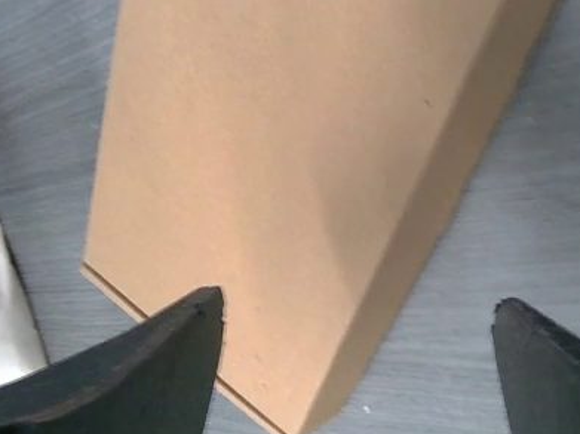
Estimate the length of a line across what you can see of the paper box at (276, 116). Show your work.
Real span ≈ 13.8 cm
Edges: (115, 41), (458, 202)
Span in pixels = √((458 - 115)² + (202 - 41)²) = 379 px
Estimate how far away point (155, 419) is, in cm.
10.3
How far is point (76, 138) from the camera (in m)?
0.297
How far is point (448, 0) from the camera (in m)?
0.149
